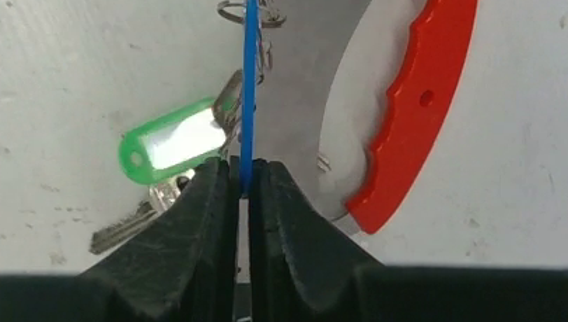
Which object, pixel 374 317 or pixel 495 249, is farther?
pixel 495 249

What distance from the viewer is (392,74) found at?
0.758 ft

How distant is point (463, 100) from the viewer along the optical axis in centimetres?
23.7

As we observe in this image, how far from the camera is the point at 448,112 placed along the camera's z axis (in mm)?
238

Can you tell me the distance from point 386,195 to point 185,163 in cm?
7.9

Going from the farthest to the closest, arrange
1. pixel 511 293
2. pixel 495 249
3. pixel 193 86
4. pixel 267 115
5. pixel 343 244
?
pixel 495 249 → pixel 193 86 → pixel 267 115 → pixel 343 244 → pixel 511 293

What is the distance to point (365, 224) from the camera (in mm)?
244

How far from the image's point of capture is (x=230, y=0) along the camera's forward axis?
0.216m

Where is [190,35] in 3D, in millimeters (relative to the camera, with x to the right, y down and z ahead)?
(-34, -46, 219)

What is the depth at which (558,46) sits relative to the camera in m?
0.233

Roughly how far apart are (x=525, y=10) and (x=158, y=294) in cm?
20.2

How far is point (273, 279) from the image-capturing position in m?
0.086

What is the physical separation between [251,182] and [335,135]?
106mm

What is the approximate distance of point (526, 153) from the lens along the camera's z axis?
0.247m

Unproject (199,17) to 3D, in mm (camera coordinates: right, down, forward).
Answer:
(-31, -52, 217)

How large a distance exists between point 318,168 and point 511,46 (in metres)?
0.087

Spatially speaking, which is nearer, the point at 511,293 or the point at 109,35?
the point at 511,293
